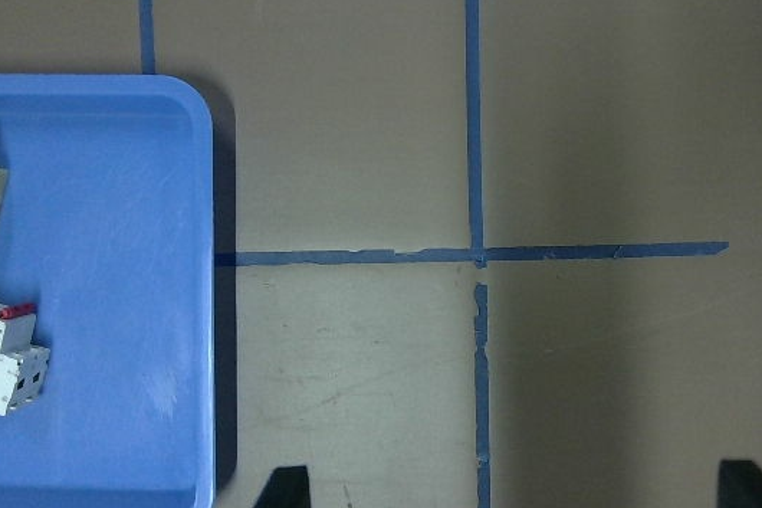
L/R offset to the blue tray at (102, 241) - 27.7 centimeters left.
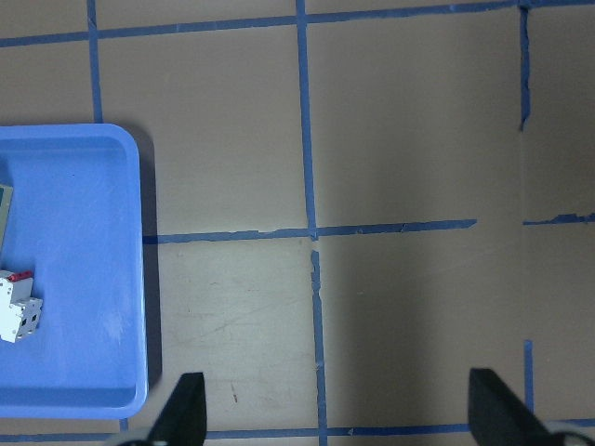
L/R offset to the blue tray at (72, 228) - 27.9 centimeters left.
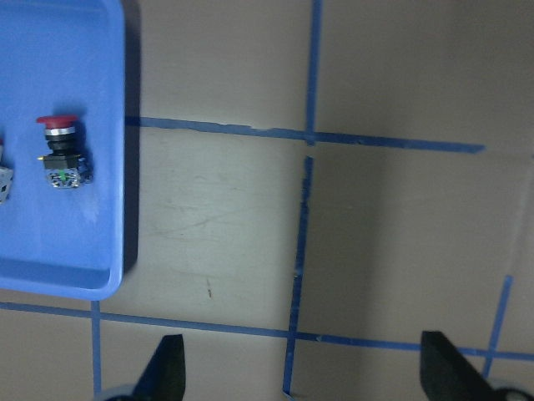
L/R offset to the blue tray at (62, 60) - 21.2 centimeters left.
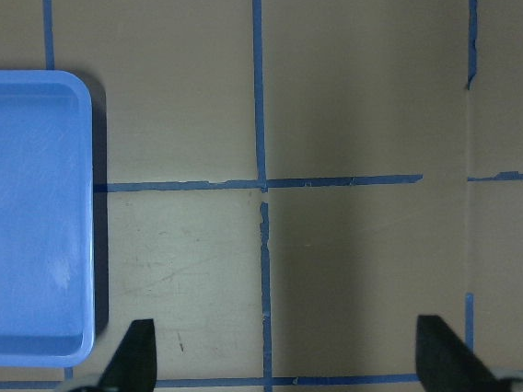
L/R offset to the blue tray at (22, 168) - 27.7 centimeters left.
